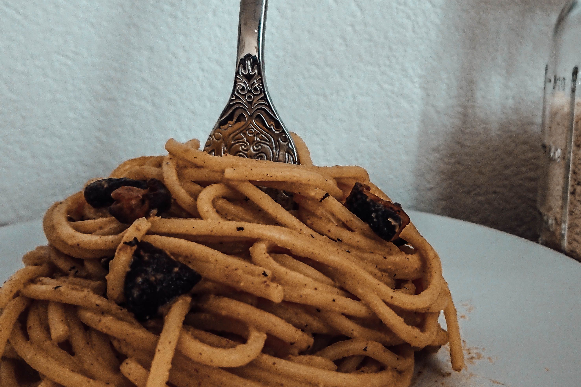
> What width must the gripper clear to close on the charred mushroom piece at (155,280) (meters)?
Approximately 0.015m.
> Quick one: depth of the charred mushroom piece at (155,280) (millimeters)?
Approximately 192mm.
